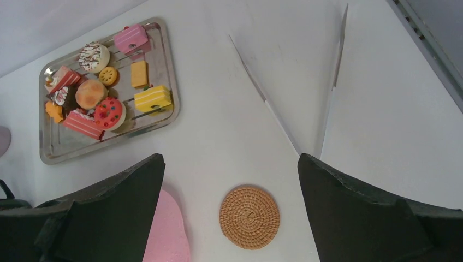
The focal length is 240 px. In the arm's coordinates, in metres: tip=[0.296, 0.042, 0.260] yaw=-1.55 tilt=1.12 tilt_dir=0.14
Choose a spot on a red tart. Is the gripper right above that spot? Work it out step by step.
Red tart: pixel (110, 110)
Where the gripper would land: (271, 173)
Error right in the image ~ -0.314 m
Error up in the image ~ 0.127 m
Image right, in the arm's axes = (cos(yaw), sin(yaw)) = (cos(-1.55), sin(-1.55)) = (0.021, -1.000)
Image up, in the arm's axes = (-sin(yaw), cos(yaw)) = (1.000, 0.021)
Move = error right * image right + error up * image up = -0.314 * (0.021, -1.000) + 0.127 * (1.000, 0.021) = (0.120, 0.317) m
Target = tip + move = (0.296, 0.042) + (0.120, 0.317) = (0.416, 0.359) m
Distance to move = sqrt(0.120**2 + 0.317**2) = 0.339 m
Lined up (within 0.02 m)? 0.339 >= 0.02, so no
